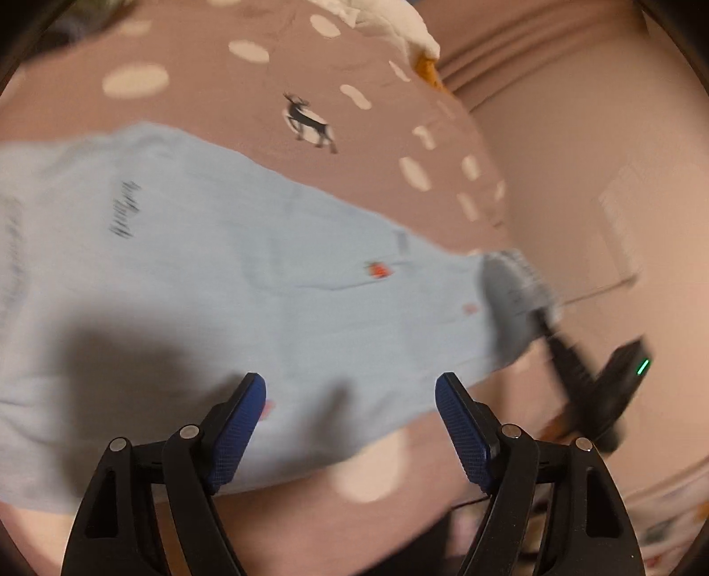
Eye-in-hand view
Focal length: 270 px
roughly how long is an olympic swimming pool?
50 metres
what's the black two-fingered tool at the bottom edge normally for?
It's a gripper, used for grasping and holding things.
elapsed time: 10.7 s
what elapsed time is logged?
The logged elapsed time is 10.7 s.
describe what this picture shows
A light blue cloth item with small red prints lies on a pink spotted cover, with a black gripper with blue pads in front and another black device with a green light at the right.
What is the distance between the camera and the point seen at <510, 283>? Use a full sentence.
Looking through the camera, the point seen at <510, 283> is about 30.8 centimetres away.
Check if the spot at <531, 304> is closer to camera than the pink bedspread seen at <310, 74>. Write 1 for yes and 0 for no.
1
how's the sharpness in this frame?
Soft, with some blur
